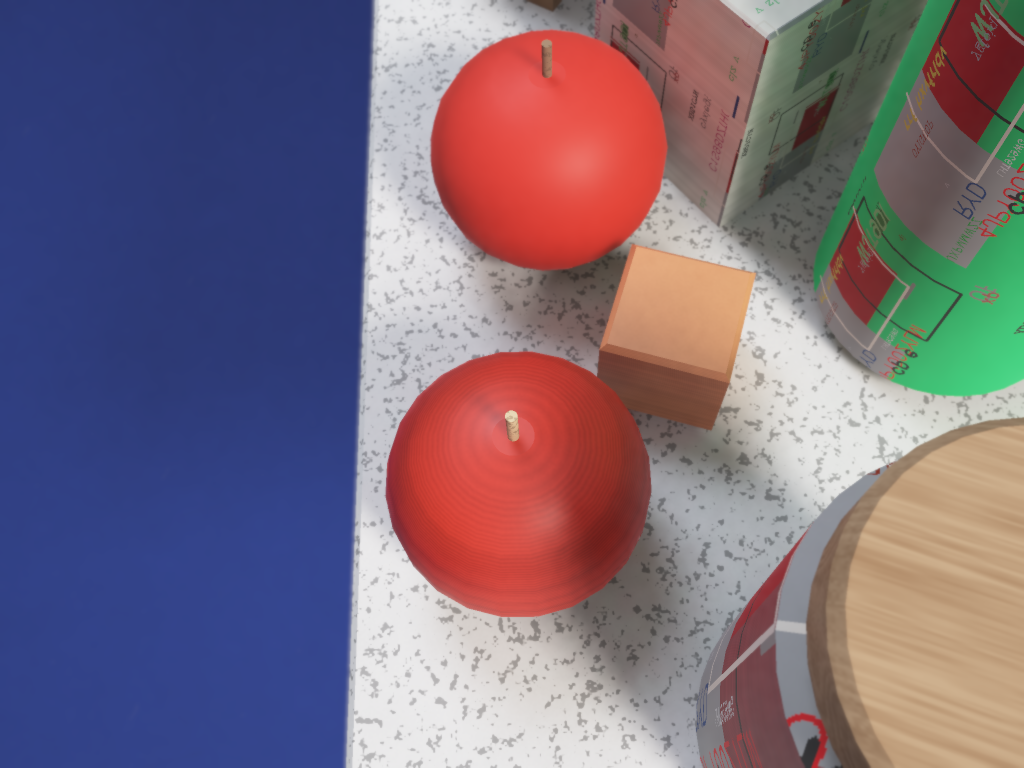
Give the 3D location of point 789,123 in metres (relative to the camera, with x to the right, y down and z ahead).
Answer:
(0.076, -0.072, 0.260)

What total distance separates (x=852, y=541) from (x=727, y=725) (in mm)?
69

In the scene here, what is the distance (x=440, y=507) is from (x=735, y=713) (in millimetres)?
70

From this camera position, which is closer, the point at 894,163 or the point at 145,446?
the point at 894,163

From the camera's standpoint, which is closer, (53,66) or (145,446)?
(145,446)

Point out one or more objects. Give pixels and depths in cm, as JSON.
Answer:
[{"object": "cube", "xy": [674, 335], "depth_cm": 23.4}]

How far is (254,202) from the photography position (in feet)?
3.950

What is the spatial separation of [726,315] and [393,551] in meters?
0.104

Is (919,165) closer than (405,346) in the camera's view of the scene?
Yes

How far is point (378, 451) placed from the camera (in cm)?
25.9

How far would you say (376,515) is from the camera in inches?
9.87

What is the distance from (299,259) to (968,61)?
1.053m

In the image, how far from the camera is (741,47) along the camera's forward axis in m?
0.227

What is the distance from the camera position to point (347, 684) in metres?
0.942

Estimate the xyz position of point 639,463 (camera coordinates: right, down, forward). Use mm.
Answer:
(28, 18, 209)

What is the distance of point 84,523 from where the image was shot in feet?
3.367

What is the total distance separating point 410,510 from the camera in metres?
0.203

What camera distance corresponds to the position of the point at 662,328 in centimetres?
23.5
